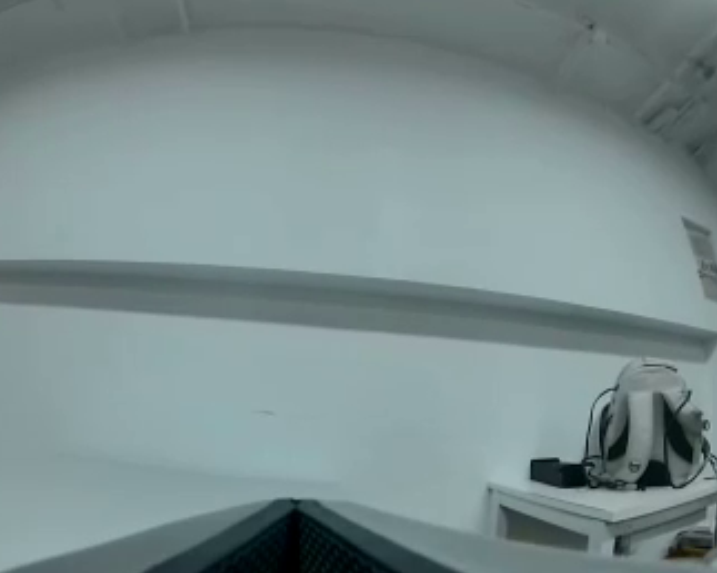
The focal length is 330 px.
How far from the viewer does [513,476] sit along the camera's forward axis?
1.158 metres

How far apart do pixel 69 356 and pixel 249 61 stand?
159.4 centimetres

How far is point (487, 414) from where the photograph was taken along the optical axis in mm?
1215

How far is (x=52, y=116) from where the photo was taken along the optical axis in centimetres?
118.8

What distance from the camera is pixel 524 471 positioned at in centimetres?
117.4

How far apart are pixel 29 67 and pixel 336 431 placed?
270.1 centimetres

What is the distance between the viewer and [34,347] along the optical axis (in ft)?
3.064

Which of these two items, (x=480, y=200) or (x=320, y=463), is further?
(x=480, y=200)

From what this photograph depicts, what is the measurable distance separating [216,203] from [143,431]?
2.906 feet

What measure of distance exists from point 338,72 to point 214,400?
5.196 ft

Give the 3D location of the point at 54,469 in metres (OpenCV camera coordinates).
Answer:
(-1.099, 0.660, 0.794)

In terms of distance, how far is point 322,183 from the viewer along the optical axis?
4.188 feet

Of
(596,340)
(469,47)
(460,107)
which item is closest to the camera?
(596,340)

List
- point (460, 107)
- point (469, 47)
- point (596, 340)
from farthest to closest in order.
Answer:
point (469, 47) → point (460, 107) → point (596, 340)

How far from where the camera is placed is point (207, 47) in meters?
1.479

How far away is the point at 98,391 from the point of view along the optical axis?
94.5 centimetres

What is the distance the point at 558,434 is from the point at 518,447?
212 mm

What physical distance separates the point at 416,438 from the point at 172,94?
1815 millimetres

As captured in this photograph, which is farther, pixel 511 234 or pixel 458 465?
pixel 511 234

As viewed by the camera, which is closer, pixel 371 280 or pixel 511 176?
pixel 371 280

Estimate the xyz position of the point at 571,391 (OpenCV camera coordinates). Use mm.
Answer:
(929, 420, 1323)

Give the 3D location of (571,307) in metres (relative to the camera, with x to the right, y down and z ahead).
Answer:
(0.903, 0.069, 1.352)

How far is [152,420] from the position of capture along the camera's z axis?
3.144 feet
